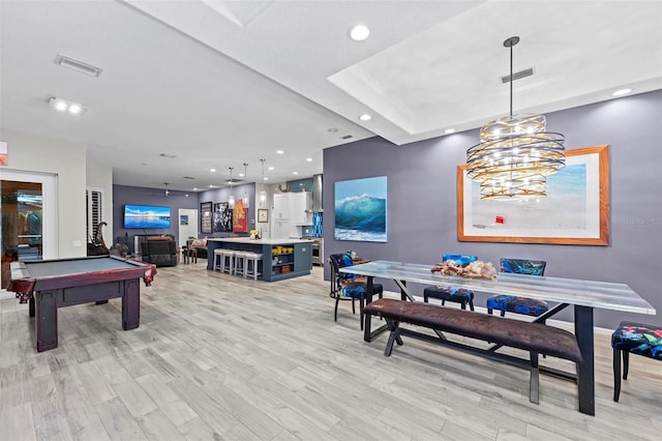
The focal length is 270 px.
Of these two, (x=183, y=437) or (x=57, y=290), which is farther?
(x=57, y=290)

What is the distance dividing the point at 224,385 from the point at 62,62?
351cm

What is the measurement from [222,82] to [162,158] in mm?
4751

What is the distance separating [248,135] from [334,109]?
7.51 feet

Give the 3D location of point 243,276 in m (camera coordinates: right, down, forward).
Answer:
(-2.21, 1.43, 6.90)

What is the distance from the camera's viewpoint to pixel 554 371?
232 cm

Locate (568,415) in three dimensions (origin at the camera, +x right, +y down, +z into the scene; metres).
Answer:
(1.64, 1.35, 1.88)

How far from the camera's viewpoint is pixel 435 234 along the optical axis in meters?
4.58

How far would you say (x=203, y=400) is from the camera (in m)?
2.03

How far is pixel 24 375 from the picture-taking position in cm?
235

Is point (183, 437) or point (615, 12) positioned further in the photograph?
point (615, 12)

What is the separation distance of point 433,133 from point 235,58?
3190 millimetres

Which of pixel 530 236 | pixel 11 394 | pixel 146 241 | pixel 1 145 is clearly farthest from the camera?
pixel 146 241

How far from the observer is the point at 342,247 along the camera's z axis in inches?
227

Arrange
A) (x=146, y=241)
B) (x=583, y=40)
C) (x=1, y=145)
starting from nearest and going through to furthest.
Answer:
(x=583, y=40), (x=1, y=145), (x=146, y=241)

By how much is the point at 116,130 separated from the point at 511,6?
590 cm

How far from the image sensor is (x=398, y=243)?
4988mm

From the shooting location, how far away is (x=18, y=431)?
173cm

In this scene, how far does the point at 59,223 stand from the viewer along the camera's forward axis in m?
5.31

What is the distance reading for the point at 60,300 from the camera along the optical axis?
298 centimetres

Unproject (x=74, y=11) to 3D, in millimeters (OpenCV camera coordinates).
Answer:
(-1970, -1604, 2098)

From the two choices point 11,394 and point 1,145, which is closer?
point 11,394

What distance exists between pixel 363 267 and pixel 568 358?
1.94m
